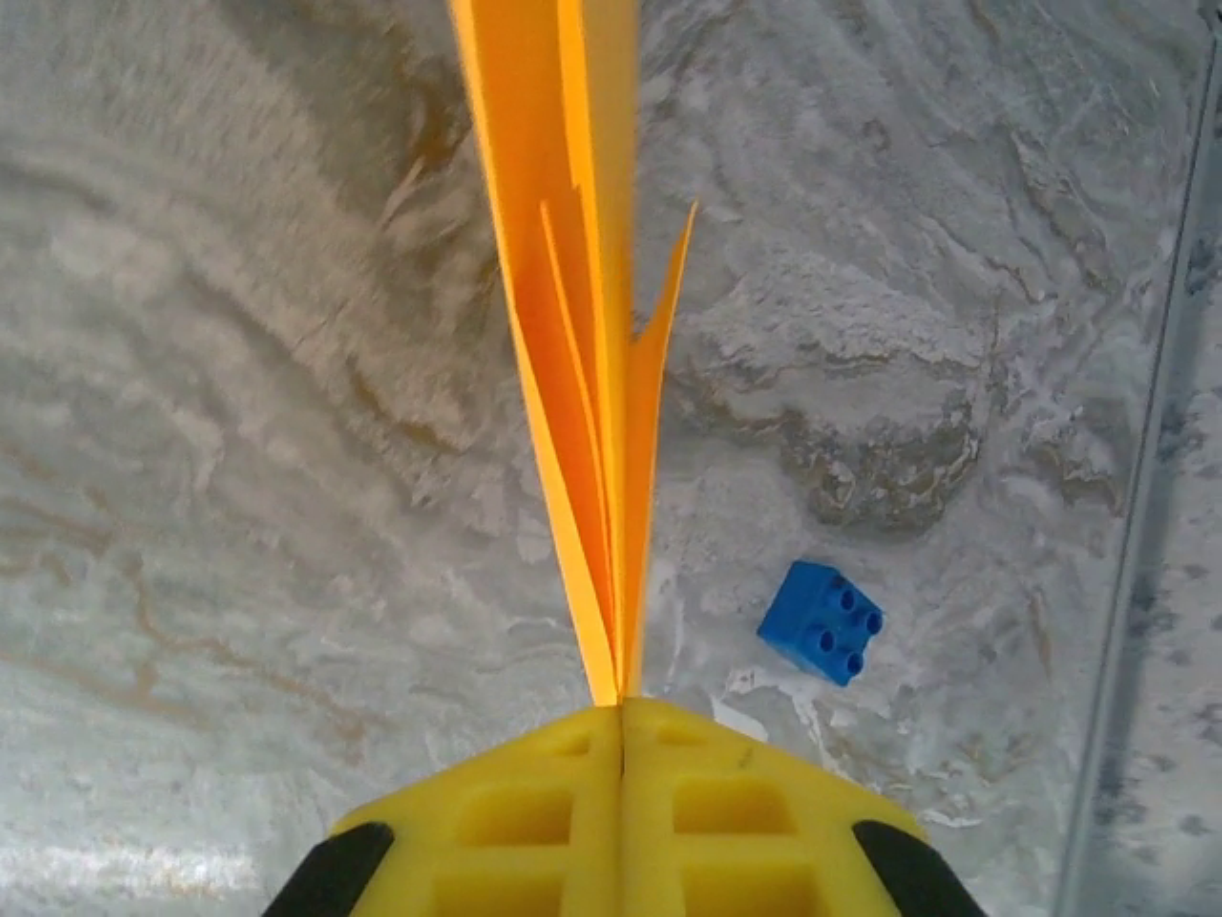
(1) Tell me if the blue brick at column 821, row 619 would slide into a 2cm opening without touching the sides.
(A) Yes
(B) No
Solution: (B)
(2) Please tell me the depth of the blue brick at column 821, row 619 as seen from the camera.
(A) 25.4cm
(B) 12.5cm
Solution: (A)
